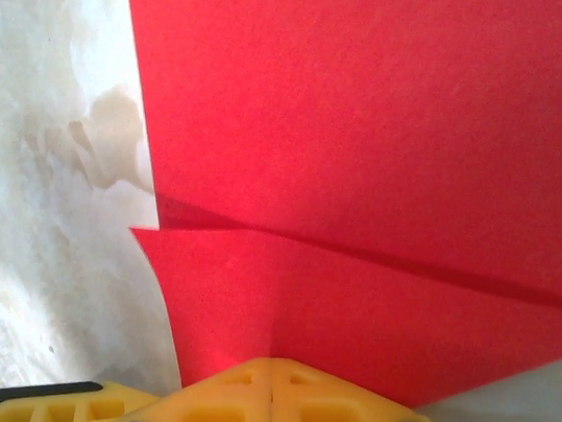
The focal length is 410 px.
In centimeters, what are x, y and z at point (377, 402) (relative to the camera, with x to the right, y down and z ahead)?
(1.6, 3.2, 6.8)

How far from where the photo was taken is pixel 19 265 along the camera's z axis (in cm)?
18.5

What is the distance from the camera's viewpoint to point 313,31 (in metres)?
0.068

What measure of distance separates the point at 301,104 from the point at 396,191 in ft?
0.073

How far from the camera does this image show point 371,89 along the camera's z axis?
64mm

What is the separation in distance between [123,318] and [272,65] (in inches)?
3.88

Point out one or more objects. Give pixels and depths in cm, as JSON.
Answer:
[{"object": "sheet", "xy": [356, 104], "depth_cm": 6.6}]

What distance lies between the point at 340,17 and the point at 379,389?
0.065 meters

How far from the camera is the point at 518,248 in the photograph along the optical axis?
56mm

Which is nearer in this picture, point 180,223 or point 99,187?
point 180,223

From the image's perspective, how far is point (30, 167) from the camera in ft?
0.492

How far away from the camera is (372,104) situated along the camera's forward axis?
0.064m

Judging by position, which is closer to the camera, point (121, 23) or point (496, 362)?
point (496, 362)

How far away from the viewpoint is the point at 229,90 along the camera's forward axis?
0.082 metres

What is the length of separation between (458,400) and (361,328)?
19 mm

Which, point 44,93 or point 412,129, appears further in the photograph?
point 44,93

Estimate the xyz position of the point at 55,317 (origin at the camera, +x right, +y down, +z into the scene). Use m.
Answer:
(-0.097, 0.045, 0.171)

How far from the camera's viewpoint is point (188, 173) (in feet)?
0.312
